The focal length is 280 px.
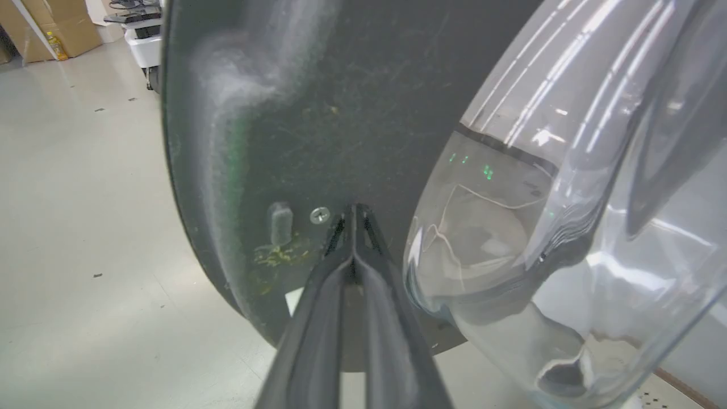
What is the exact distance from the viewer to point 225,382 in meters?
0.538

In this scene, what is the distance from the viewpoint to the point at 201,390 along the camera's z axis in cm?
52.9

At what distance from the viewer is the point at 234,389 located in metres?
0.528

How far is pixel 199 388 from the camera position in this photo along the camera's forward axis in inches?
20.97

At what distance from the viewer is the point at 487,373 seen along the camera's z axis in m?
0.522
